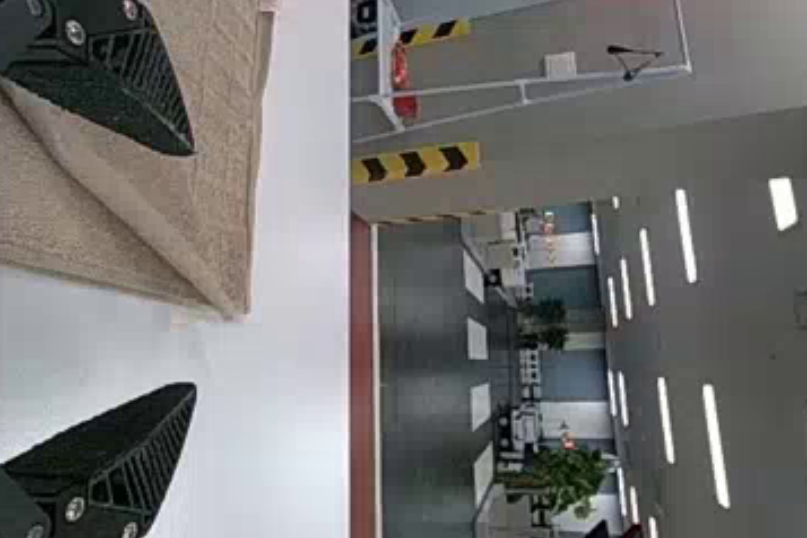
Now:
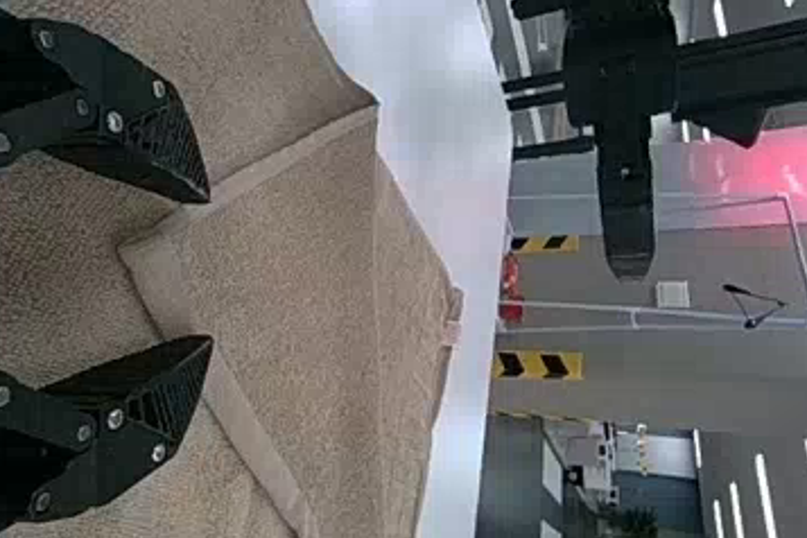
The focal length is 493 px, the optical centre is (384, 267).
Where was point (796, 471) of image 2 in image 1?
[670, 235]
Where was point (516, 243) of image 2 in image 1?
[405, 35]
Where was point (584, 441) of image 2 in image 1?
[499, 247]
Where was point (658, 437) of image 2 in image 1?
[565, 235]
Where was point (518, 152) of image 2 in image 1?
out of view
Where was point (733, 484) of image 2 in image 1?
[623, 260]
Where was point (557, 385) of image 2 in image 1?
[458, 176]
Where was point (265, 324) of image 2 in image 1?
out of view
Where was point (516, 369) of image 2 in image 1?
[418, 167]
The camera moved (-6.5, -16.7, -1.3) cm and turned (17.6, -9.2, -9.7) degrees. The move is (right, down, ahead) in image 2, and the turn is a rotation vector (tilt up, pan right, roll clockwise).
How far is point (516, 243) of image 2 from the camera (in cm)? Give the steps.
Match in image 1: (405, 35)
Lens distortion: small
Corrected for the turn = (405, 35) rotated by (-17.6, 9.2, 9.7) degrees = (505, 210)
Disparity in y = 210 − 243 = -33 px
Pixels from centre = 210 − 267 = -57 px
Depth = (focal length × move down − pixels from centre × move ahead) / disparity = (493 × (-16.7) − (-57) × (-1.3)) / (-33) = (-8233.1 − 74.1) / (-33) = -8307.2 / (-33) = 251.7 cm
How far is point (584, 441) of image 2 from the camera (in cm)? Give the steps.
Match in image 1: (499, 247)
Lens distortion: small
Corrected for the turn = (499, 247) rotated by (-17.6, 9.2, 9.7) degrees = (582, 434)
Disparity in y = 434 − 441 = -7 px, too small to triangulate
Depth ≈ 767.6 cm
